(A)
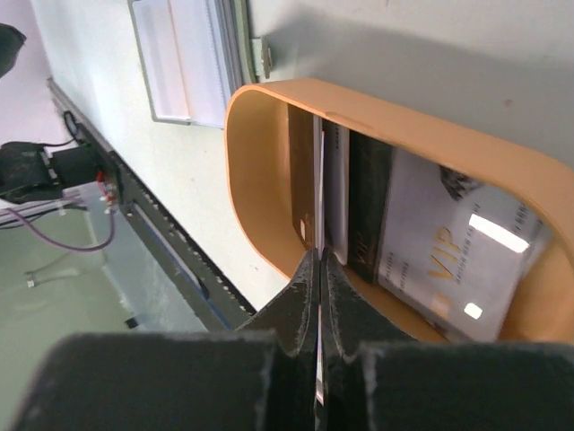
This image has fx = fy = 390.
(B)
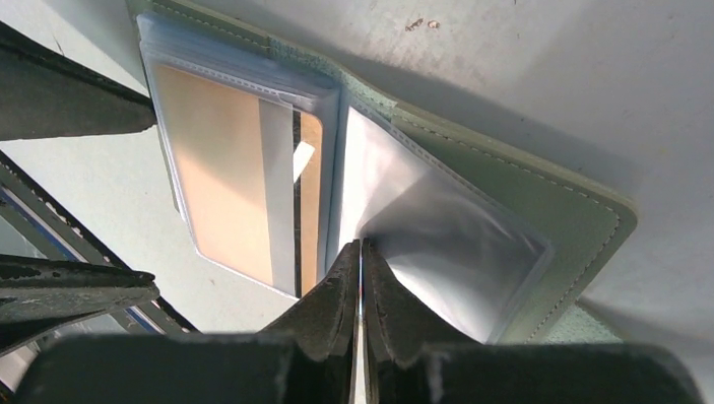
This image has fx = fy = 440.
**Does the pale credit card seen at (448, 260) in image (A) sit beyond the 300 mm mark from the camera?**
no

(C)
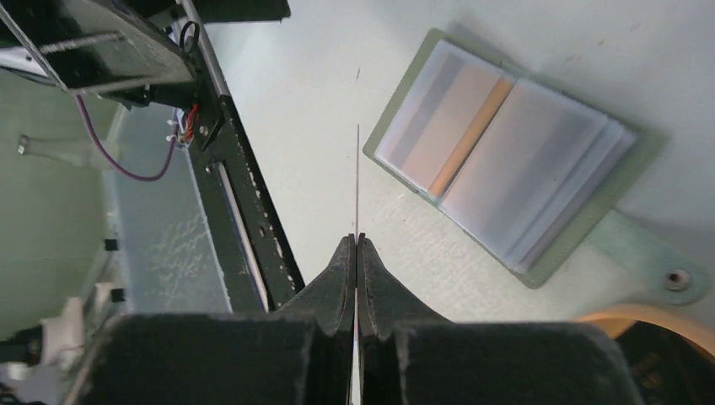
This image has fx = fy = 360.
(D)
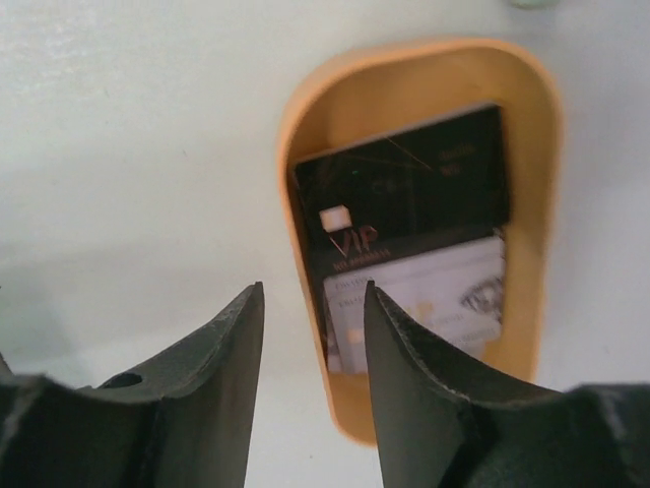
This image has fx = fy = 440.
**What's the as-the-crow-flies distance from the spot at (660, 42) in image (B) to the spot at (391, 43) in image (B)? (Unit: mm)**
approx. 55 mm

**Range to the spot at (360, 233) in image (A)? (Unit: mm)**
approx. 198 mm

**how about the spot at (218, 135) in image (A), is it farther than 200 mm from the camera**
yes

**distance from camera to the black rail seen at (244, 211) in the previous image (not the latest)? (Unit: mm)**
approx. 441 mm

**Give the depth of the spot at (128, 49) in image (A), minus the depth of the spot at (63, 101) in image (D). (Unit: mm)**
260 mm

